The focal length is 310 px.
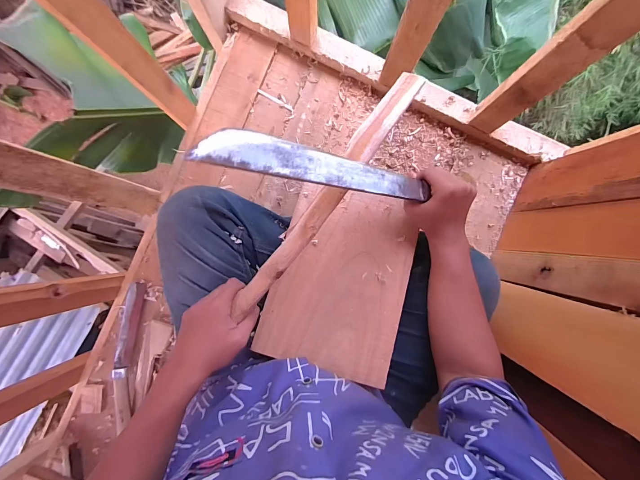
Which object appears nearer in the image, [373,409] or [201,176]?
[373,409]

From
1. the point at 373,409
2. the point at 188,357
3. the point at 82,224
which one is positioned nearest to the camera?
the point at 188,357

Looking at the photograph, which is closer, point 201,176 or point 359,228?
point 359,228

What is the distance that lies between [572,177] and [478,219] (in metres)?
0.18

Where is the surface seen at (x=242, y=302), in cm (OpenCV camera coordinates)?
(-10.4, 8.4, 40.9)

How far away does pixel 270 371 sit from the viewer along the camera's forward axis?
407 millimetres

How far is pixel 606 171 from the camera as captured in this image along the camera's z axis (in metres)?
0.46

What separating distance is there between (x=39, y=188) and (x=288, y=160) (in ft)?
1.13

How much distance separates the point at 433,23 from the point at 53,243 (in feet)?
6.16

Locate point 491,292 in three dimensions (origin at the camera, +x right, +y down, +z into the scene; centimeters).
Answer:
(27.3, 8.4, 48.8)

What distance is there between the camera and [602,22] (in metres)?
0.35

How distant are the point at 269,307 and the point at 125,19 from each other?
1.10m

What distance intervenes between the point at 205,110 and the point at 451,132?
1.729ft

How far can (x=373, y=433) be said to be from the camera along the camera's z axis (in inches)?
13.09

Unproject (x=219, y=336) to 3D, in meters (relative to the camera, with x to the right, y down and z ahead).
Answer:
(-0.125, 0.121, 0.383)

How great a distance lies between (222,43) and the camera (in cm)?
66.3

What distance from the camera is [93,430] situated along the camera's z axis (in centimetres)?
67.3

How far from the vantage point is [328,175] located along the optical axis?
1.151 feet

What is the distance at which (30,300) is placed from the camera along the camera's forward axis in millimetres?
466

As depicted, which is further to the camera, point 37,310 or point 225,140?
point 37,310

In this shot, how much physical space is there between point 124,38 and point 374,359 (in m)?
0.57

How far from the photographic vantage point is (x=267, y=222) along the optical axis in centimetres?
49.3

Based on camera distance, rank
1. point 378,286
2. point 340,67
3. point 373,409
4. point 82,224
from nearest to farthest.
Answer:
point 373,409, point 378,286, point 340,67, point 82,224
